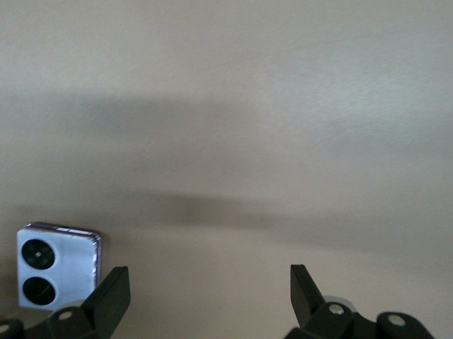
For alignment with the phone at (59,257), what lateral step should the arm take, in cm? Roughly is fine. 15 cm to the left.
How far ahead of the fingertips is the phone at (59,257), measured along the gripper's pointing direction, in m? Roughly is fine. Approx. 0.09 m.
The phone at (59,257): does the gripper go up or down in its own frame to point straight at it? Down.
